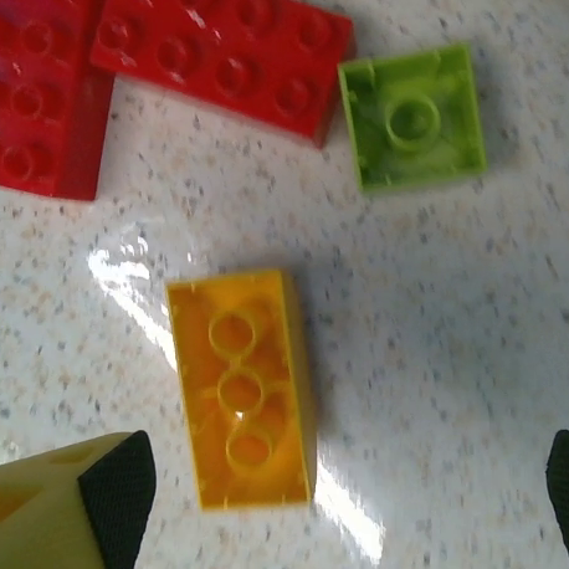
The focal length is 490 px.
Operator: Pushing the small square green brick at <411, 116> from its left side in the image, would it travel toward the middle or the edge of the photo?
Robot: the edge
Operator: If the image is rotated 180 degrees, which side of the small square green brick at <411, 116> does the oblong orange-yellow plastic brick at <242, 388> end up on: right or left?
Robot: right
